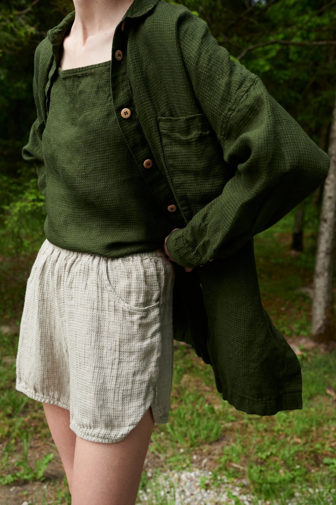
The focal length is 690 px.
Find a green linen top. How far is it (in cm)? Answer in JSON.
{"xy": [93, 171], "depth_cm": 129.9}
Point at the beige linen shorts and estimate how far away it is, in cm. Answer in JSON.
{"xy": [98, 337], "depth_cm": 129.4}
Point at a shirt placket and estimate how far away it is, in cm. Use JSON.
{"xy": [136, 129], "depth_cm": 127.2}
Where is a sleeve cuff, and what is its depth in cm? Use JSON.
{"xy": [182, 250], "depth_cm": 130.1}
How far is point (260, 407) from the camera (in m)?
1.363
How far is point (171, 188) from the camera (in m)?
1.302
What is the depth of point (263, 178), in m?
1.163
